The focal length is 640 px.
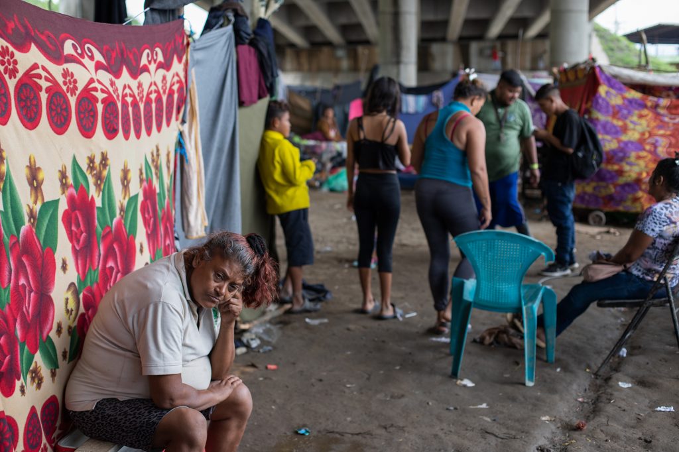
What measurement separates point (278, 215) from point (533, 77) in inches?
477

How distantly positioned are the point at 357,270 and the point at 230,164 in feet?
7.85

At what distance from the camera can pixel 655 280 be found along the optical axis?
3736 mm

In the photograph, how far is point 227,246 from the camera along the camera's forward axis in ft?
7.80

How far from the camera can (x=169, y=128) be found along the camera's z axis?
3.49 m

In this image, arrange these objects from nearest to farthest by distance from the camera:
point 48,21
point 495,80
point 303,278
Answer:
point 48,21 → point 303,278 → point 495,80

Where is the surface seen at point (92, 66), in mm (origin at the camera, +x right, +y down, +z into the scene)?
(-996, -643, 2576)

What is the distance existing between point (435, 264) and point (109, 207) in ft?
8.02

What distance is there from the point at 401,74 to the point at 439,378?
12519 millimetres

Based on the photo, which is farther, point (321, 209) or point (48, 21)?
point (321, 209)

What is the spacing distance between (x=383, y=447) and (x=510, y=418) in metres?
0.74

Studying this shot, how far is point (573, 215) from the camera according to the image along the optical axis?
8.77 metres

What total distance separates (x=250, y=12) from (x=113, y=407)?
3614 millimetres

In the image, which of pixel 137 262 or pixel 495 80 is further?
pixel 495 80

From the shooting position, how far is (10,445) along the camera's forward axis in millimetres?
2039

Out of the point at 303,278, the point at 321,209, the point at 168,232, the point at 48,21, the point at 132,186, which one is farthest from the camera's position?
the point at 321,209

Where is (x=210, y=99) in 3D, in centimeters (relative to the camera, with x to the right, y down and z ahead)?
(-86, -85, 428)

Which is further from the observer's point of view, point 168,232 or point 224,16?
point 224,16

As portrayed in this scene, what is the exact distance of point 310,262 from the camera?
514 cm

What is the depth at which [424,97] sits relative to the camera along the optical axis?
1394 centimetres

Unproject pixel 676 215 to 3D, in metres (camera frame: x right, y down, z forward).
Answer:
(1.88, -0.06, 3.56)

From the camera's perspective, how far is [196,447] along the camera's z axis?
233 cm

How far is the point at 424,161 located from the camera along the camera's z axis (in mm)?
4477
